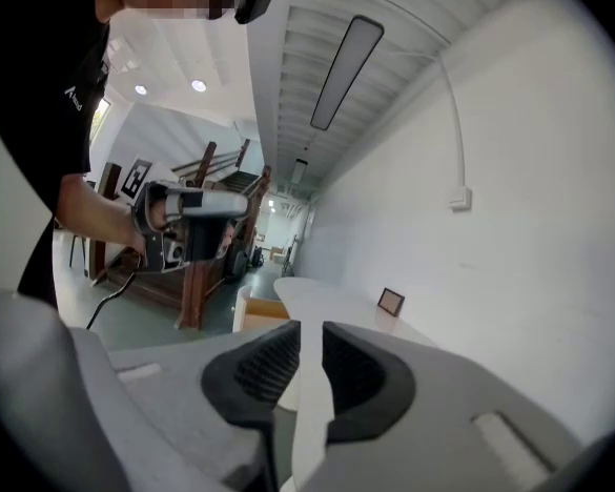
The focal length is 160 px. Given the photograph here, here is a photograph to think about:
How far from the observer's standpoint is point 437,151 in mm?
651

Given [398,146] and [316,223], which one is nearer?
[398,146]

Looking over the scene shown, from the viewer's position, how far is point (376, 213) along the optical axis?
1.183 metres

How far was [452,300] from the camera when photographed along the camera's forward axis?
0.474 meters

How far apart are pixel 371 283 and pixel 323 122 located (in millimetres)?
1661

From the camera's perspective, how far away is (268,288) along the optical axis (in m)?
2.995

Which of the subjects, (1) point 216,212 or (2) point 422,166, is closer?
(1) point 216,212

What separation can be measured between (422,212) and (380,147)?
986mm

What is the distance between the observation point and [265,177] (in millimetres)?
3321

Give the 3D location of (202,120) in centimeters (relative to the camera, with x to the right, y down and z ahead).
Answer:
(-217.9, -256.8, 239.5)

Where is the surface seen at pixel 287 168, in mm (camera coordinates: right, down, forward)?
(-513, -1962, 3771)

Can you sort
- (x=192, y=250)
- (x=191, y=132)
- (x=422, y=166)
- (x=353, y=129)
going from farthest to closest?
(x=191, y=132) > (x=353, y=129) > (x=422, y=166) > (x=192, y=250)

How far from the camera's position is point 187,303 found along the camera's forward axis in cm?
123.6

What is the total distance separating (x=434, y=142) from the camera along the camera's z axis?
2.206 feet

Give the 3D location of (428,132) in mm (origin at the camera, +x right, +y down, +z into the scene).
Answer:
(762, -715, 720)

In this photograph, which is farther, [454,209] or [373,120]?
[373,120]

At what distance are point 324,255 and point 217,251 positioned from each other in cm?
205.4

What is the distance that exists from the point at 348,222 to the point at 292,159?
7.760 ft

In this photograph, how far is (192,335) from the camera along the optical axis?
1195 mm

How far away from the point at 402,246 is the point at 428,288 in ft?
1.008

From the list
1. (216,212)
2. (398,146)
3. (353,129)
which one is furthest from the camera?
(353,129)

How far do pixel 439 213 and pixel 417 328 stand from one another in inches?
21.74

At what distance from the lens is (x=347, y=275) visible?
142.9 cm
